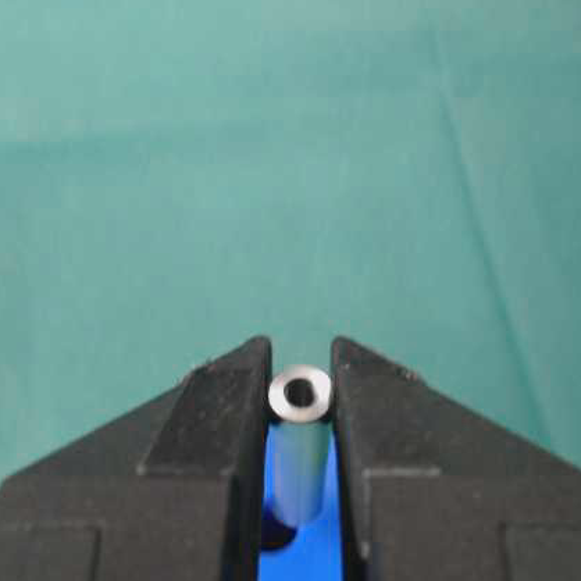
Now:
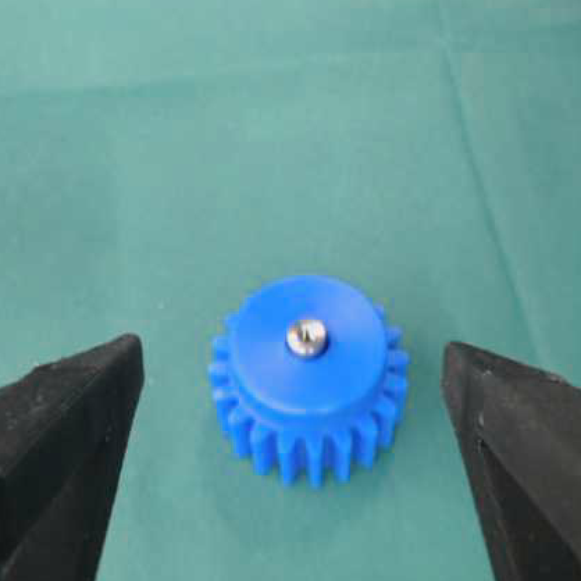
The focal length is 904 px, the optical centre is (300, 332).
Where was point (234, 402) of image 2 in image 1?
out of view
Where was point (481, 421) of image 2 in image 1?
on the gripper
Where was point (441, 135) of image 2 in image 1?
[440, 200]
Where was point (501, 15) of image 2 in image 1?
[509, 49]
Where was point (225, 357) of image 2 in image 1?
hidden
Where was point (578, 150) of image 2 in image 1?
out of view
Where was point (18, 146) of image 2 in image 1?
out of view
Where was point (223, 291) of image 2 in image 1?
hidden
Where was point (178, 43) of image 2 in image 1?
[118, 85]
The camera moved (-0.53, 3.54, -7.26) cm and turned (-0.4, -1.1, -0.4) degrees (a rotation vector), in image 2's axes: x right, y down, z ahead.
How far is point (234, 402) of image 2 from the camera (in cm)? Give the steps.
In image 1: out of view, so can't triangulate
Depth by eye: about 28.8 cm
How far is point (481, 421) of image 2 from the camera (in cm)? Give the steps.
In image 1: it moves with the camera, so can't triangulate
Depth by eye: about 14.1 cm
